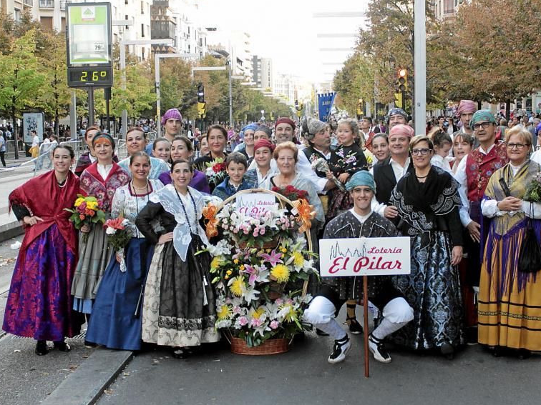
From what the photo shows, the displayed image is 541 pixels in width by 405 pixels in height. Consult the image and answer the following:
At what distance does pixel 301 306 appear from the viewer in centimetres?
688

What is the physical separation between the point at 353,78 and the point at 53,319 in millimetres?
63799

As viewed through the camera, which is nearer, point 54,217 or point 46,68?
point 54,217

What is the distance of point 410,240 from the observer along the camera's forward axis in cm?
645

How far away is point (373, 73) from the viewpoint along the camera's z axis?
160 feet

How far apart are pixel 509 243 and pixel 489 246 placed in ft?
0.60

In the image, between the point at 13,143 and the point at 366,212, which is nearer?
the point at 366,212

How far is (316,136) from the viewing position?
899cm

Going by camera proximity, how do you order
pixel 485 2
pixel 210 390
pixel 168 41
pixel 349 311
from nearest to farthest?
1. pixel 210 390
2. pixel 349 311
3. pixel 485 2
4. pixel 168 41

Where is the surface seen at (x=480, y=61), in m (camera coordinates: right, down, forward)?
(8.13, -5.49, 33.10)

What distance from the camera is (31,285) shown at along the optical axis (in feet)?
22.6

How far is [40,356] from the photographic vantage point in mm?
7033

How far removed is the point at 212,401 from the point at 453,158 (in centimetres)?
482

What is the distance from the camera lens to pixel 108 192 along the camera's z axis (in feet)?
24.0

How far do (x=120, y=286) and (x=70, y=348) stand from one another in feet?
2.52

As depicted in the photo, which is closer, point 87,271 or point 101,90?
point 87,271

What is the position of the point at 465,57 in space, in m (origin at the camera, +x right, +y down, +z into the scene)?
(8.21, -6.11, 35.97)

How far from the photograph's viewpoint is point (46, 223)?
23.0 ft

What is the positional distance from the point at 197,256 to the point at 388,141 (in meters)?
2.11

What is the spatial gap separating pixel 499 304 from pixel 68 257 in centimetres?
351

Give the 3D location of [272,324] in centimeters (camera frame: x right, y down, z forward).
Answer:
(1, 97, 679)

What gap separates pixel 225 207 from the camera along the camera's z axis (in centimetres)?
692

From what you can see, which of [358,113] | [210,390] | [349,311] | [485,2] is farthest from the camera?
[358,113]
